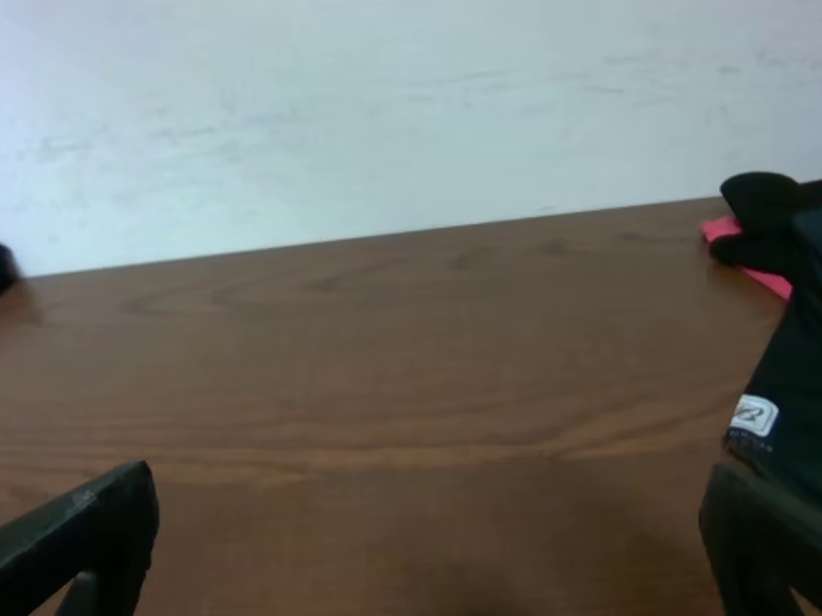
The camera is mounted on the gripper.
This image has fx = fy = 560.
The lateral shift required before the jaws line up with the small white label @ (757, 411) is 19.0 cm to the right.
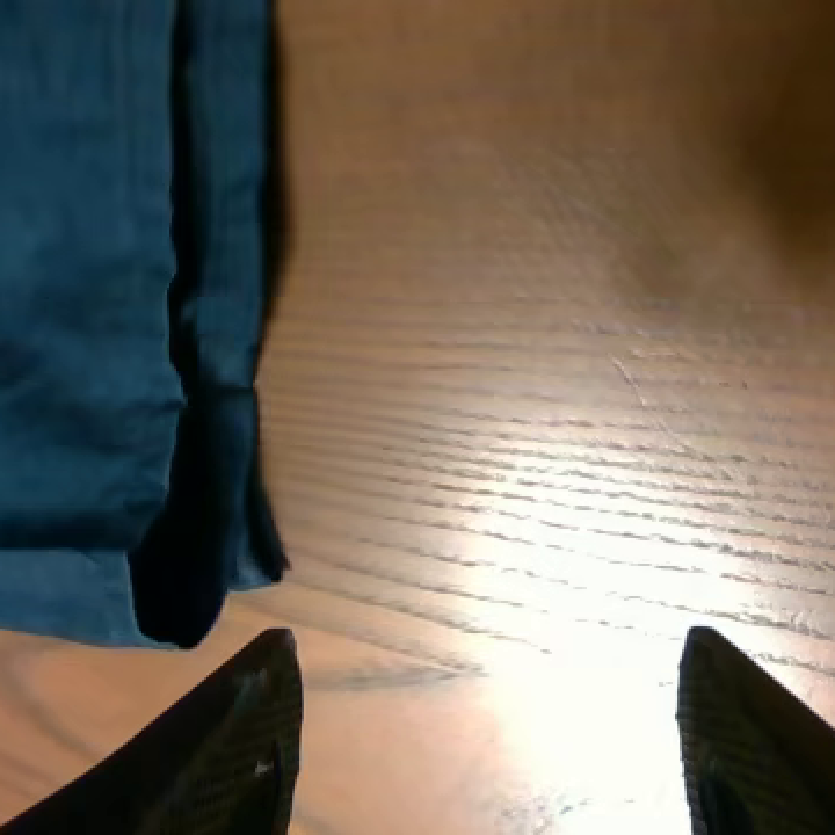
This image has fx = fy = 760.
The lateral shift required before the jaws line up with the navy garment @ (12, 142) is 12.7 cm to the left.
